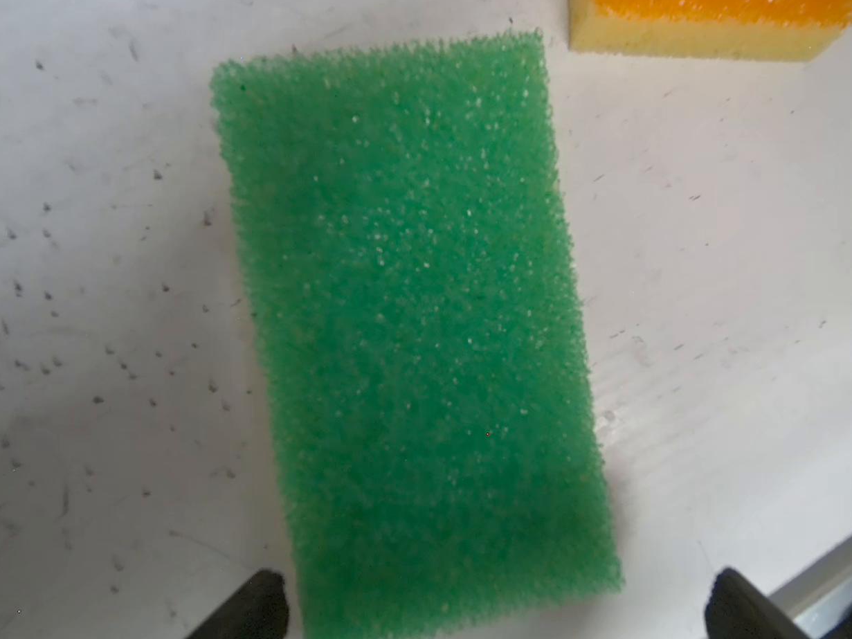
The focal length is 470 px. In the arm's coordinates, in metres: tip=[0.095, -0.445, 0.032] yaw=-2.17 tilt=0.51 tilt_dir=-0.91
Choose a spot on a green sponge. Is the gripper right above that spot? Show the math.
Green sponge: at (414, 343)
Spot straight below the gripper: (493, 587)
Gap right in the picture ≈ -0.016 m
Gap up in the picture ≈ 0.048 m
Picture right, in the arm's axes = (cos(yaw), sin(yaw)) = (cos(-2.17), sin(-2.17)) = (-0.564, -0.826)
Picture up, in the arm's axes = (-sin(yaw), cos(yaw)) = (0.826, -0.564)
Move = gap right × picture right + gap up × picture up = -0.016 × (-0.564, -0.826) + 0.048 × (0.826, -0.564) = (0.049, -0.014) m
Target = tip + move = (0.095, -0.445) + (0.049, -0.014) = (0.144, -0.459) m
Length of the move = √(0.049² + (-0.014)²) = 0.051 m
Lined up (within 0.02 m)? 0.051 ≥ 0.02, so no
